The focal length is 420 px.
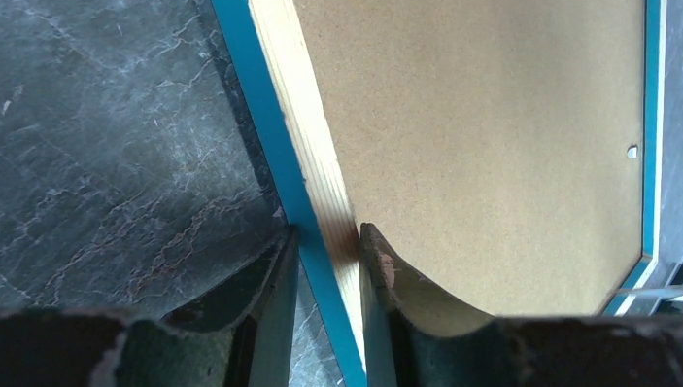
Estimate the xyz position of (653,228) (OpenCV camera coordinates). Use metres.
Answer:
(0.281, 0.032, 0.384)

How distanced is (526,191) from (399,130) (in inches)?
4.36

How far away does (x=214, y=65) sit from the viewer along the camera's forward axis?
0.409 feet

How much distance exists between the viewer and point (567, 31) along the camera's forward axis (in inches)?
9.63

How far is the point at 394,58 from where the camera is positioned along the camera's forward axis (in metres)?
0.160

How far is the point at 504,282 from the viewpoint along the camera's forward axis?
0.785 ft

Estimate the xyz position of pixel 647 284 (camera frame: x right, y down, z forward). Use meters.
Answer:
(0.326, 0.097, 0.455)

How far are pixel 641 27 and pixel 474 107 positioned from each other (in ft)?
0.744

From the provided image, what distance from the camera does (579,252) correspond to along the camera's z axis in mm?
303

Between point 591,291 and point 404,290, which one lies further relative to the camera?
point 591,291

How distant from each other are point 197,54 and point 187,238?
5.5 cm

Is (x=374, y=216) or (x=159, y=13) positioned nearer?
(x=159, y=13)

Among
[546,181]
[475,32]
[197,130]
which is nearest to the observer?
[197,130]

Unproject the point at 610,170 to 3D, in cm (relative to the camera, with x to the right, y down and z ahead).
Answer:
(20.3, -1.7, 31.9)

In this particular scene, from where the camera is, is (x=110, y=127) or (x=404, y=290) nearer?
(x=404, y=290)

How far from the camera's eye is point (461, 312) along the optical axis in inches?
2.96

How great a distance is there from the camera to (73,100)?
0.339ft

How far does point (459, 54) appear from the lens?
0.605ft

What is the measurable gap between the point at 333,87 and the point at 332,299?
0.077 meters

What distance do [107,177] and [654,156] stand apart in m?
0.413

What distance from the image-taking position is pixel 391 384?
7.2 cm

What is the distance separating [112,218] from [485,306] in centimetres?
19.0

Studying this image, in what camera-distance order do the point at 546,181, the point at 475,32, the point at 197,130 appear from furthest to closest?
the point at 546,181 > the point at 475,32 > the point at 197,130
